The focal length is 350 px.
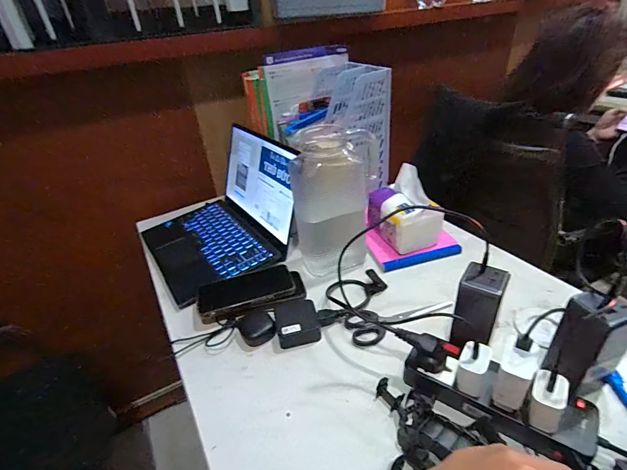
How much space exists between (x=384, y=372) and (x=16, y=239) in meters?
0.861

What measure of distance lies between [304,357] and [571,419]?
0.320m

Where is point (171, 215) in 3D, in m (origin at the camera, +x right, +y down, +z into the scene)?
(-0.381, -0.053, 0.931)

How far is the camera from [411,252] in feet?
2.212

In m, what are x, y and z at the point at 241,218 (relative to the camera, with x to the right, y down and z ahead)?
(-0.175, -0.040, 0.852)

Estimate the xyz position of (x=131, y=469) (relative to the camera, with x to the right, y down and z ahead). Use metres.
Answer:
(-0.573, 0.735, 1.095)

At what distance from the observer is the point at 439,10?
1.058m

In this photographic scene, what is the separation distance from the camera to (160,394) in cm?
124.6

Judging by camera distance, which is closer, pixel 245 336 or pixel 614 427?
pixel 614 427

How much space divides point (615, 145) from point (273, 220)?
1090 millimetres

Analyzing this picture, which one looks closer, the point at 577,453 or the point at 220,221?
the point at 577,453

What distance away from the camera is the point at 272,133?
2.738 ft

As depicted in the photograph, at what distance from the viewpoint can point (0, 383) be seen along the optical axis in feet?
3.112

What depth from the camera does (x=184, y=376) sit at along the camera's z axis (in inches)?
19.66

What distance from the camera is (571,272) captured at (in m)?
0.948

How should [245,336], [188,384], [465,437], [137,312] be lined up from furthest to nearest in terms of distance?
[137,312], [245,336], [188,384], [465,437]

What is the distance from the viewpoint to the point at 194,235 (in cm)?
83.7

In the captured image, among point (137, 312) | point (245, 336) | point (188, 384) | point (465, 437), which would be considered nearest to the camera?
point (465, 437)

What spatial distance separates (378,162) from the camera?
838 mm

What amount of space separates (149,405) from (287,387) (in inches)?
39.55

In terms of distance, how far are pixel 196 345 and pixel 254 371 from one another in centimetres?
10.7

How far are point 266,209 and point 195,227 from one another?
0.699 feet
